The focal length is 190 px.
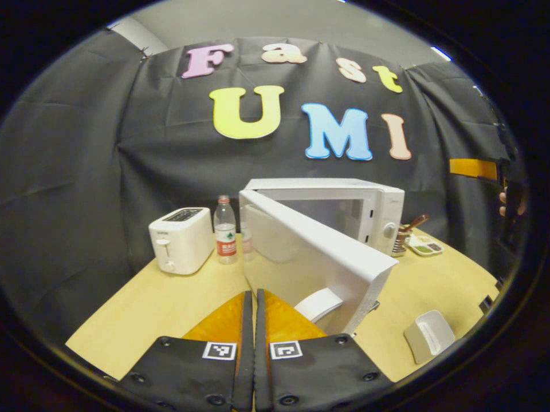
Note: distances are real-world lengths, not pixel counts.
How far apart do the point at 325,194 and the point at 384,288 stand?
34.2cm

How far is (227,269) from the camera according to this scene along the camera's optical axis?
52.4 centimetres

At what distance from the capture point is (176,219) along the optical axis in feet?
1.578

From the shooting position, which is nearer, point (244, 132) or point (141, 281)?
point (141, 281)

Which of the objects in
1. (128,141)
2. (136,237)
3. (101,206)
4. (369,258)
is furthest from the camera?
(136,237)

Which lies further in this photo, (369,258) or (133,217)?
(133,217)

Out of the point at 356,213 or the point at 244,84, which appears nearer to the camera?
the point at 356,213

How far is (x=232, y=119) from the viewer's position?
71.9 centimetres

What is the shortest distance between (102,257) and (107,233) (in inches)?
5.33

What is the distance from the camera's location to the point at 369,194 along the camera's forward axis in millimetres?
453

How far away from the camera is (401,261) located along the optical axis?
1.695ft

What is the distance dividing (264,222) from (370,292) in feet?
0.605

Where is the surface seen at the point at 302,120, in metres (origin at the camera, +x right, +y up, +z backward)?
(0.141, 0.453, -0.767)

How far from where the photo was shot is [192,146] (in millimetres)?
711

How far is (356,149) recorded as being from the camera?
2.691 ft

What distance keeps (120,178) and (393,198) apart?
1120mm

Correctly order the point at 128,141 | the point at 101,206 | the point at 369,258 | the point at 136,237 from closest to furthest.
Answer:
the point at 369,258
the point at 101,206
the point at 128,141
the point at 136,237

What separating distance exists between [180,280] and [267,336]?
47.2 centimetres

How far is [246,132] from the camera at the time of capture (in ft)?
2.412

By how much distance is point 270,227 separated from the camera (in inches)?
9.56

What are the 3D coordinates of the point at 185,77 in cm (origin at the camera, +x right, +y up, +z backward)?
(-43.8, 78.7, -65.1)

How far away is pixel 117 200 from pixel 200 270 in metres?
0.605

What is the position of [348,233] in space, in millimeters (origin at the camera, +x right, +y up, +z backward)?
(238, -97, -553)
